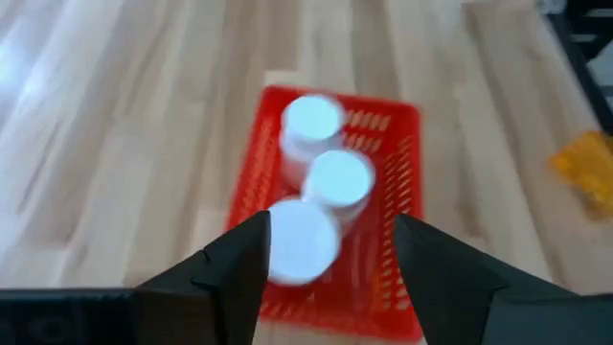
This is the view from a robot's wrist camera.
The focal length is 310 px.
Looking through the wrist camera, the vertical separation between the gripper's forward line and the white cap at [305, 240] is 3.2cm down.
Centering the tool tip on the white cap at [305, 240] calls for a sideways translation of 1.2cm left.
Relative to the jaws, the side-to-side position of the red basket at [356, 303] is 2.3cm right.
